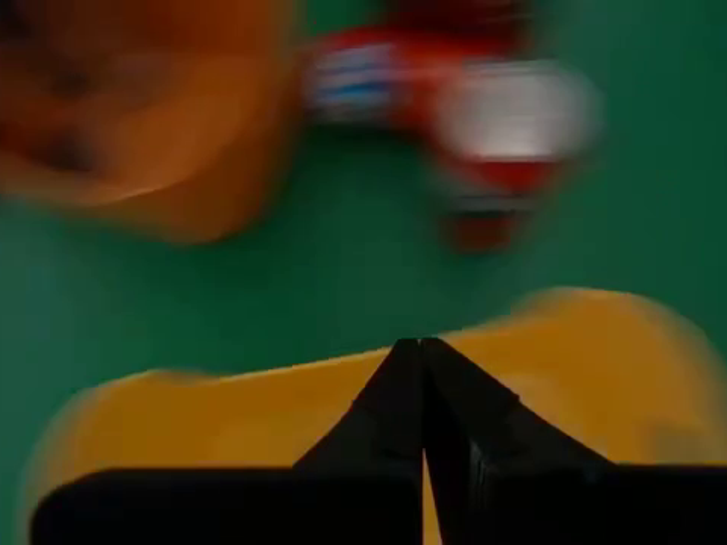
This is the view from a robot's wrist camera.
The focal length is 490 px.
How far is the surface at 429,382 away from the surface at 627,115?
34.7cm
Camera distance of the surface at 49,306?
35.8cm
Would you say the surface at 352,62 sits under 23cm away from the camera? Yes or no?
No
